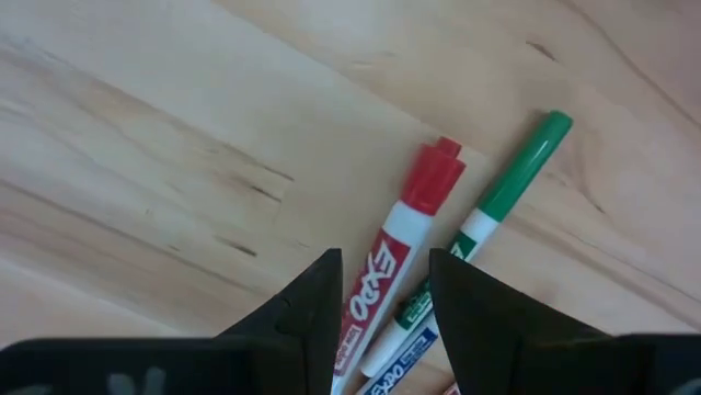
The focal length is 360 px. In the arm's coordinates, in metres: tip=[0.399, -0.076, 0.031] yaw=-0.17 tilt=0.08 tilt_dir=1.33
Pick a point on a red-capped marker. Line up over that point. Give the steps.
Red-capped marker: pixel (400, 251)
Where the gripper would land: (376, 215)
Offset right in the picture ≈ 0.009 m
Offset up in the picture ≈ -0.011 m
Picture right, in the arm's axes = (cos(yaw), sin(yaw)) = (cos(-0.17), sin(-0.17)) = (0.986, -0.169)
Picture up, in the arm's axes = (-sin(yaw), cos(yaw)) = (0.169, 0.986)
Move = offset right × picture right + offset up × picture up = 0.009 × (0.986, -0.169) + (-0.011) × (0.169, 0.986) = (0.007, -0.012) m
Target = tip + move = (0.399, -0.076) + (0.007, -0.012) = (0.406, -0.088) m
Length of the move = √(0.007² + (-0.012)²) = 0.014 m
Lined up before the move (within 0.02 m)? 0.014 < 0.02, so yes
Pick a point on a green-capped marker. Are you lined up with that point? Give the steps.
Green-capped marker: pixel (505, 189)
Where the gripper would land: (376, 215)
Offset right in the picture ≈ 0.051 m
Offset up in the picture ≈ 0.013 m
Picture right, in the arm's axes = (cos(yaw), sin(yaw)) = (cos(-0.17), sin(-0.17)) = (0.986, -0.169)
Picture up, in the arm's axes = (-sin(yaw), cos(yaw)) = (0.169, 0.986)
Move = offset right × picture right + offset up × picture up = 0.051 × (0.986, -0.169) + 0.013 × (0.169, 0.986) = (0.052, 0.004) m
Target = tip + move = (0.399, -0.076) + (0.052, 0.004) = (0.451, -0.072) m
Length of the move = √(0.052² + 0.004²) = 0.052 m
Lined up (within 0.02 m)? 0.052 ≥ 0.02, so no
